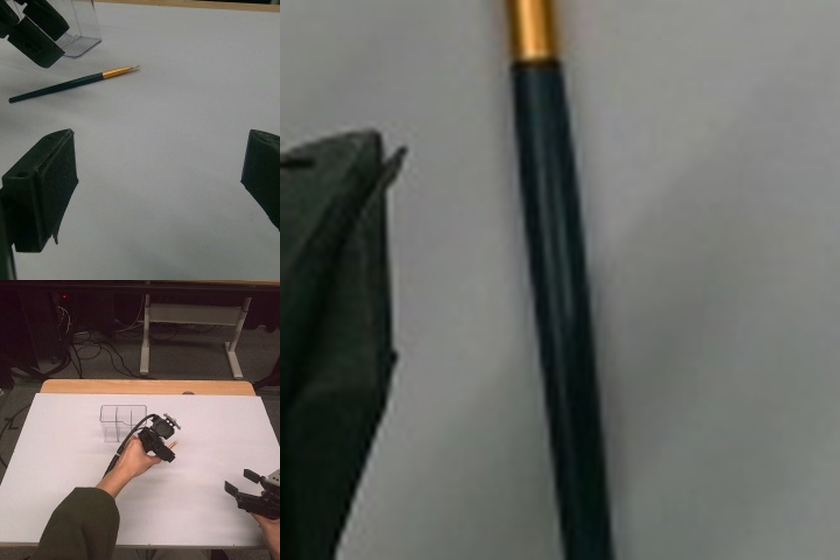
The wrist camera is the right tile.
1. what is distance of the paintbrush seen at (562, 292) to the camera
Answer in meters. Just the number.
0.154
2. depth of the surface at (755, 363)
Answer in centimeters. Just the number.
15.6
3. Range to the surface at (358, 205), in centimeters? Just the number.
9.4
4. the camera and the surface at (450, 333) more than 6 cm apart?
yes
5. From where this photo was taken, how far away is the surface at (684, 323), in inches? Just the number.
6.2
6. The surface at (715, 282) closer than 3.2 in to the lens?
no
